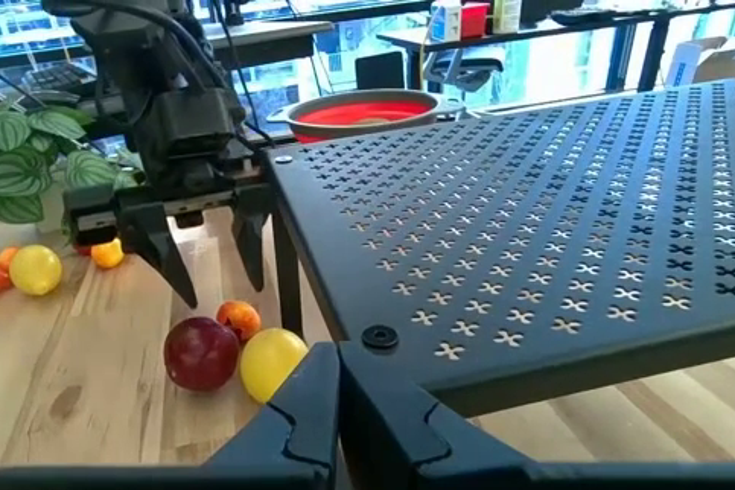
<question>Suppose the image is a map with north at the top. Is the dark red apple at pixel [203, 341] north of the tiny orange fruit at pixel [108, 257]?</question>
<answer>no</answer>
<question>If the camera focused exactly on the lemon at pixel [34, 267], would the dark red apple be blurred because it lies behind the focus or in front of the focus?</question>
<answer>in front of the focus</answer>
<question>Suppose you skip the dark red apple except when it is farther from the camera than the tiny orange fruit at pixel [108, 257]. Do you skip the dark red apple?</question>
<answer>yes</answer>
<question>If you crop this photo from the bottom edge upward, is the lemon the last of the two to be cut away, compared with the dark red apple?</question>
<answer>yes</answer>
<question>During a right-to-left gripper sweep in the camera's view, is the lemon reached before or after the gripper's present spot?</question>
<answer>after</answer>
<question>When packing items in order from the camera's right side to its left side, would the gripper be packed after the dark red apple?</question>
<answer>no</answer>
